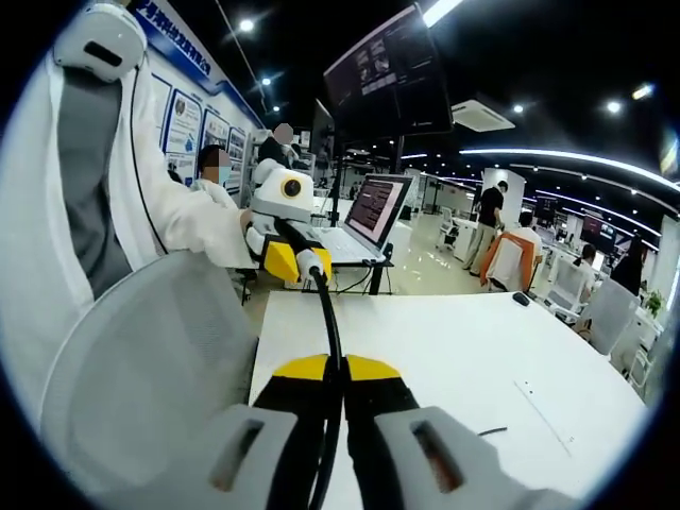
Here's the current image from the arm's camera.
Tell me how far into the scene the surface at (362,115) sits, measured from the camera. Tell me briefly. -> Around 62.7cm.
Tell me how far into the scene the surface at (273,228) sits, measured from the camera. Tell me briefly. -> Around 24.5cm.
Tell me how far into the scene the surface at (441,301) sits, measured from the camera. Tell me briefly. -> Around 73.3cm.
Tell me how far into the scene the surface at (285,275) sits, measured from the camera. Tell me briefly. -> Around 19.3cm.
Tell me how far into the scene the surface at (507,236) sits, measured from the camera. Tell me briefly. -> Around 206.0cm.
